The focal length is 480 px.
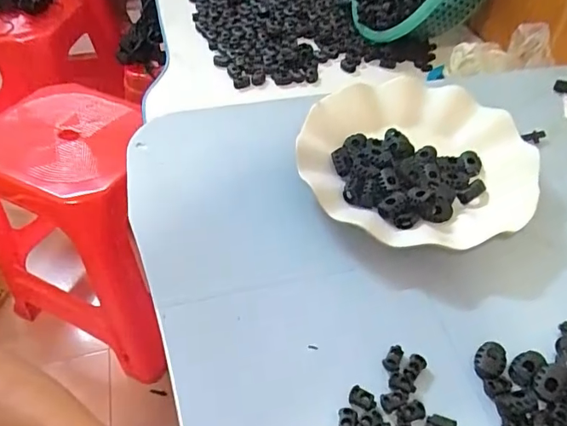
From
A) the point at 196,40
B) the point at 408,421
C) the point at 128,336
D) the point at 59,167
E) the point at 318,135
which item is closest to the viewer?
the point at 408,421

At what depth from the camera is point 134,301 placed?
910 mm

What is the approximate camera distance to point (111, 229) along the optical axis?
81.3 centimetres

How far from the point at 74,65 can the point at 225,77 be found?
1274mm

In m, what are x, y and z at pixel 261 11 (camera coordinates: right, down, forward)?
(-0.032, -0.294, 0.705)

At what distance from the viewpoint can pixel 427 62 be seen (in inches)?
24.91

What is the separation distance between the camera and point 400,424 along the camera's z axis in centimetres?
26.6

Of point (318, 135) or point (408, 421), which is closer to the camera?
point (408, 421)

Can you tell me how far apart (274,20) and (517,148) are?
428mm

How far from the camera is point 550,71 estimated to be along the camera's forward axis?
1.600ft

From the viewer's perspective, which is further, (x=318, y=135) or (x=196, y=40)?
(x=196, y=40)

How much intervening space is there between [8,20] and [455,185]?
125.8cm

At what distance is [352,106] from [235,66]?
9.79 inches

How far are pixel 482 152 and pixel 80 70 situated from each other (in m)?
1.61

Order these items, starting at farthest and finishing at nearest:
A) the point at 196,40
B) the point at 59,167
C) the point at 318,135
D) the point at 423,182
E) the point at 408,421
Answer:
the point at 59,167 > the point at 196,40 > the point at 318,135 > the point at 423,182 > the point at 408,421

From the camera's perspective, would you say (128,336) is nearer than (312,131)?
No

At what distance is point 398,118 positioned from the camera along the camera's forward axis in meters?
0.42

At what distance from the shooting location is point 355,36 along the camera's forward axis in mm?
641

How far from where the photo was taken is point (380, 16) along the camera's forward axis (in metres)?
0.61

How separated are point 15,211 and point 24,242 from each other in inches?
15.28

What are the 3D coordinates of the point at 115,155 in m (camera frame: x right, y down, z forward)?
(-0.281, -0.096, 0.805)

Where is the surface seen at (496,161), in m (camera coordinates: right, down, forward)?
(0.169, -0.041, 0.381)

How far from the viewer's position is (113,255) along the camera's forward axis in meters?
0.86
